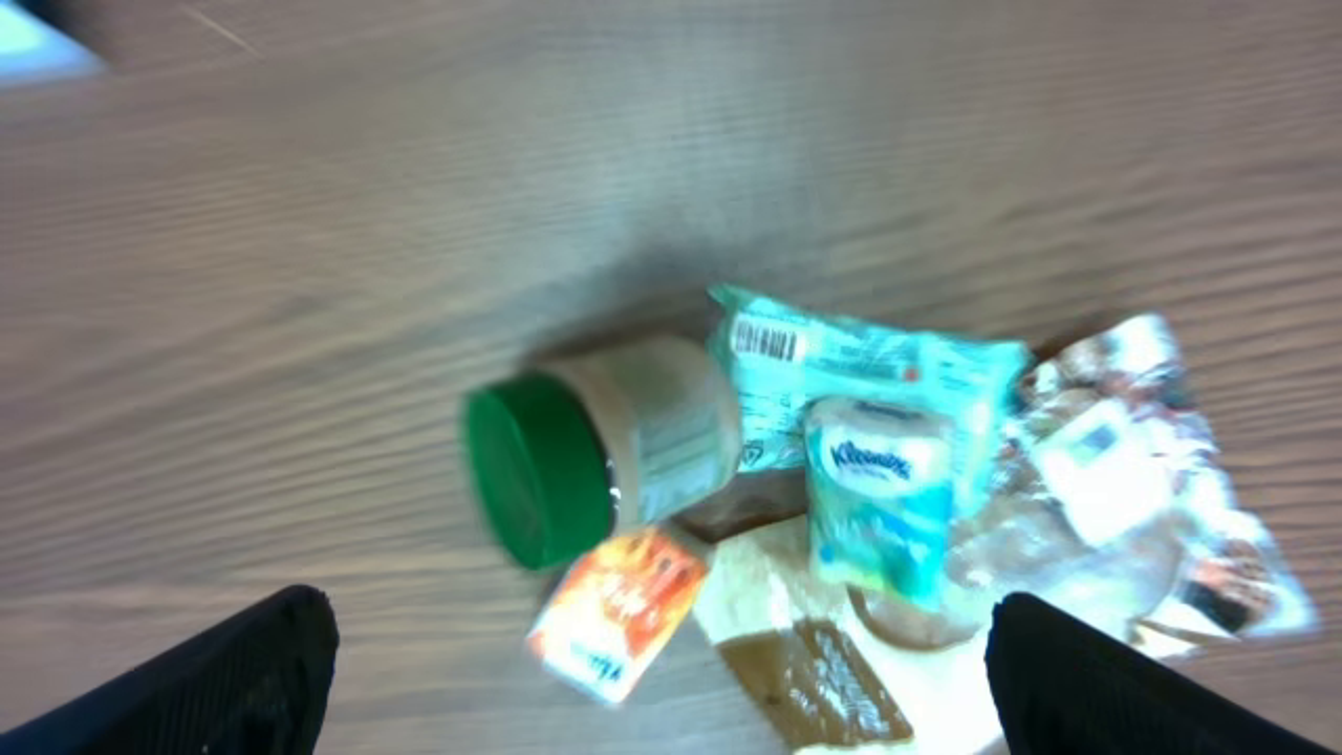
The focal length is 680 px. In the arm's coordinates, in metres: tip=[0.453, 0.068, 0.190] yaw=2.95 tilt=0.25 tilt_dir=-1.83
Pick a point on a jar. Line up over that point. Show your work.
Jar: pixel (602, 433)
Spot straight below the gripper: (661, 413)
Offset right in the picture: about -0.018 m
Offset up in the picture: about -0.003 m
Picture right, in the arm's axes = (cos(yaw), sin(yaw)) = (cos(2.95), sin(2.95)) = (-0.982, 0.190)
Picture up, in the arm's axes = (-sin(yaw), cos(yaw)) = (-0.190, -0.982)
Move = offset right * picture right + offset up * picture up = -0.018 * (-0.982, 0.190) + (-0.003) * (-0.190, -0.982) = (0.018, 0.000) m
Goal = tip + move = (0.453, 0.068) + (0.018, 0.000) = (0.471, 0.068) m
Length of the move = sqrt(0.018^2 + 0.000^2) = 0.018 m
Lined up already (within 0.02 m)? 0.018 < 0.02, so yes
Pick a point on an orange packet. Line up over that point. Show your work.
Orange packet: pixel (621, 600)
Spot straight below the gripper: (661, 413)
Offset right in the picture: about -0.015 m
Offset up in the picture: about -0.090 m
Picture right, in the arm's axes = (cos(yaw), sin(yaw)) = (cos(2.95), sin(2.95)) = (-0.982, 0.190)
Picture up, in the arm's axes = (-sin(yaw), cos(yaw)) = (-0.190, -0.982)
Move = offset right * picture right + offset up * picture up = -0.015 * (-0.982, 0.190) + (-0.090) * (-0.190, -0.982) = (0.032, 0.086) m
Goal = tip + move = (0.453, 0.068) + (0.032, 0.086) = (0.485, 0.154) m
Length of the move = sqrt(0.032^2 + 0.086^2) = 0.092 m
Lined up already (within 0.02 m)? 0.092 >= 0.02, so no
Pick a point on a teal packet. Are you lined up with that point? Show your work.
Teal packet: pixel (877, 443)
Spot straight below the gripper: (661, 413)
Offset right in the picture: about 0.072 m
Offset up in the picture: about -0.011 m
Picture right, in the arm's axes = (cos(yaw), sin(yaw)) = (cos(2.95), sin(2.95)) = (-0.982, 0.190)
Picture up, in the arm's axes = (-sin(yaw), cos(yaw)) = (-0.190, -0.982)
Move = offset right * picture right + offset up * picture up = 0.072 * (-0.982, 0.190) + (-0.011) * (-0.190, -0.982) = (-0.069, 0.024) m
Goal = tip + move = (0.453, 0.068) + (-0.069, 0.024) = (0.384, 0.092) m
Length of the move = sqrt((-0.069)^2 + 0.024^2) = 0.073 m
Lined up (within 0.02 m)? 0.073 >= 0.02, so no
